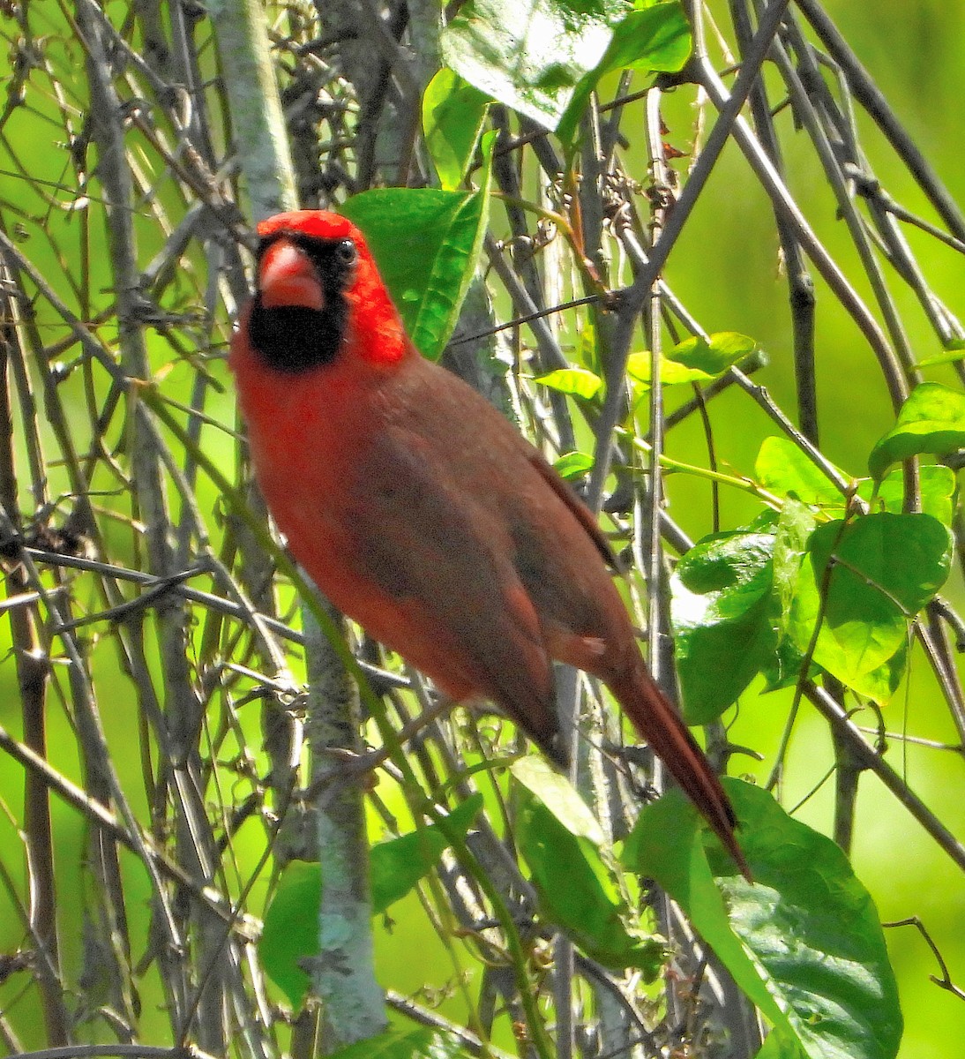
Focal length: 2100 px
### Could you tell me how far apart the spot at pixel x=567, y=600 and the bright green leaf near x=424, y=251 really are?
15.0 cm

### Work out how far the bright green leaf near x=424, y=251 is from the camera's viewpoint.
58.5 cm

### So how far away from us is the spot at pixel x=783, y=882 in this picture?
57.3 cm

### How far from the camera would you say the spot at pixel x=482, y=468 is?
67.3 cm

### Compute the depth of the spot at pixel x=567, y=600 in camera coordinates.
68.8 cm

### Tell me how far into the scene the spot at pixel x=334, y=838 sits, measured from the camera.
56.5 cm

